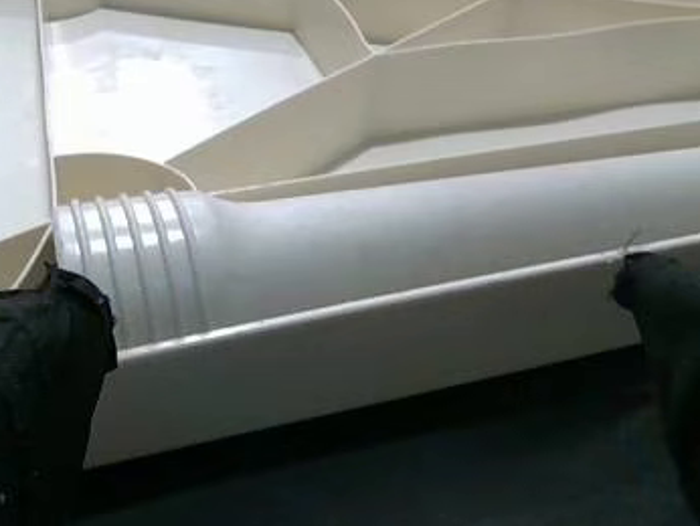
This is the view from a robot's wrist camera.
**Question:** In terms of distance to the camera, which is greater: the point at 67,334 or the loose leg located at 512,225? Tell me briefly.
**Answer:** I think the loose leg located at 512,225.

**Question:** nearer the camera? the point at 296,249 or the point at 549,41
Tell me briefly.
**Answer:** It's the point at 296,249.

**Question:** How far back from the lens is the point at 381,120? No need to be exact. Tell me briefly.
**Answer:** Depth: 27cm.

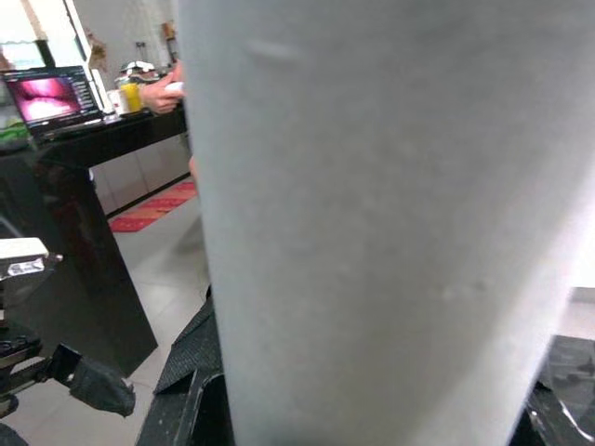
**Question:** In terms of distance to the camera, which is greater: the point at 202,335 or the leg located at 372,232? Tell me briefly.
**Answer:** I think the point at 202,335.

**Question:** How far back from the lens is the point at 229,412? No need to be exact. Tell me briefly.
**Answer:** Depth: 7cm.

